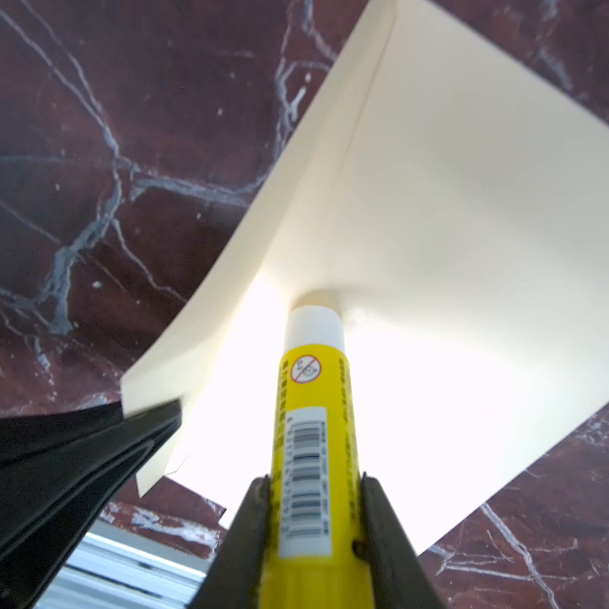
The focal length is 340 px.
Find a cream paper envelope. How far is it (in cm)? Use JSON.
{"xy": [458, 208], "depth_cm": 11.7}
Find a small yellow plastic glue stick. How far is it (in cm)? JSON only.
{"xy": [315, 574], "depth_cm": 6.5}
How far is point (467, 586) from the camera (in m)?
0.213
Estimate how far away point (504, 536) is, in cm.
19.0
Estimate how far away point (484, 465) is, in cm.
16.7
